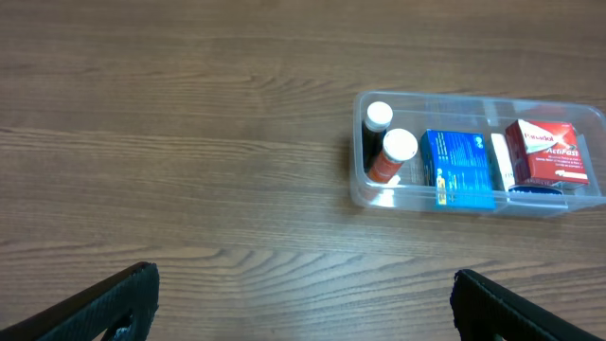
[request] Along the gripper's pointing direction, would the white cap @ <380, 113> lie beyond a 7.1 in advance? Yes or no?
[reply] Yes
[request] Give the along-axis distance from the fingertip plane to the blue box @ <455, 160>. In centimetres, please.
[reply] 31.3 cm
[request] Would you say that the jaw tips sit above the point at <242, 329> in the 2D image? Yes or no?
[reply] Yes
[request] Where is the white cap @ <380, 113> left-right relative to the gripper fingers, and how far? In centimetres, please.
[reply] Right by 8.5 cm
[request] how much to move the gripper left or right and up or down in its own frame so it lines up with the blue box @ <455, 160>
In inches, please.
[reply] Right by 8.1 in; down by 3.9 in
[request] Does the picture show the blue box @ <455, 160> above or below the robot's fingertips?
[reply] Above
